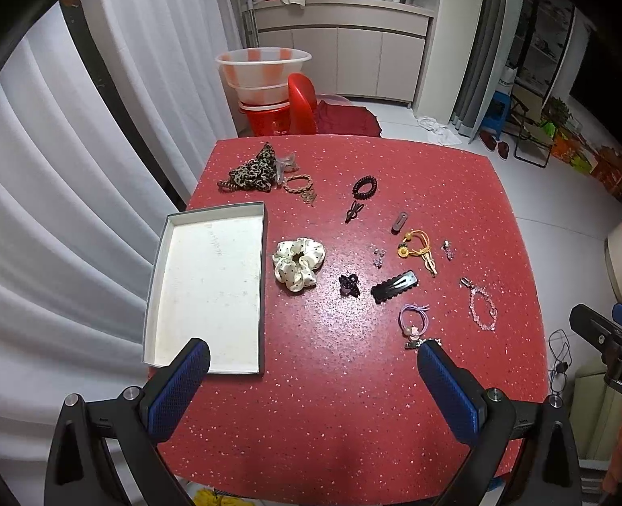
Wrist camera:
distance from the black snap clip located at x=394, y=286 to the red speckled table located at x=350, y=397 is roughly 187 millimetres
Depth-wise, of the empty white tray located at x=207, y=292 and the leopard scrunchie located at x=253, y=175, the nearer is the empty white tray.
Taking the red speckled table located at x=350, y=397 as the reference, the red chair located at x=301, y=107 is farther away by 491 millimetres.
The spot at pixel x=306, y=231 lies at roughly 446 millimetres from the camera.
